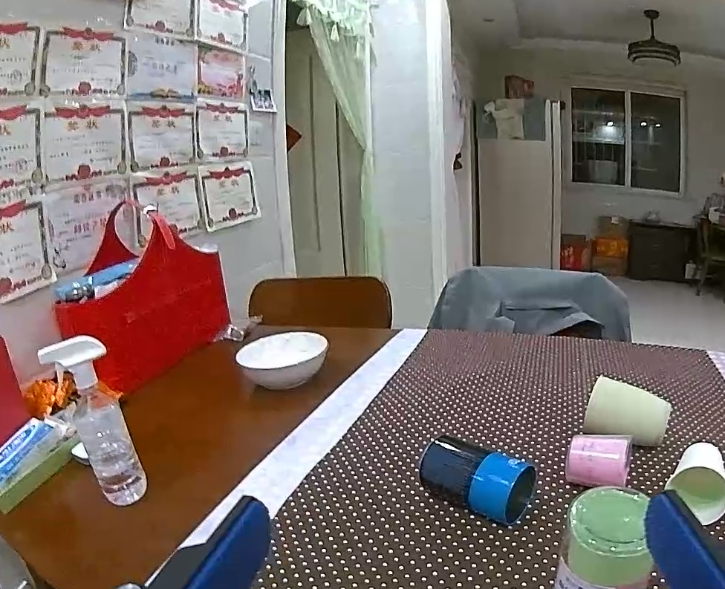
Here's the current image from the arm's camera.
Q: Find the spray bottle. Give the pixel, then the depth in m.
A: (107,437), 0.49 meters
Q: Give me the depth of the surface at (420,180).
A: It's 2.52 meters away.
